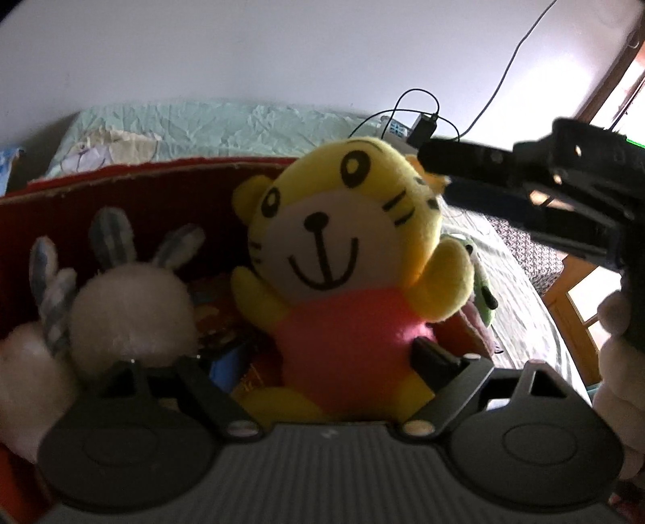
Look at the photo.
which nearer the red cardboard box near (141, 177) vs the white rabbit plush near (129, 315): The white rabbit plush
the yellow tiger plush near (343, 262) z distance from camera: 13 cm
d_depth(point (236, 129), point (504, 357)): 8 cm
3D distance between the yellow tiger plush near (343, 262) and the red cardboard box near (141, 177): 13 cm
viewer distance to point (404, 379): 12 cm
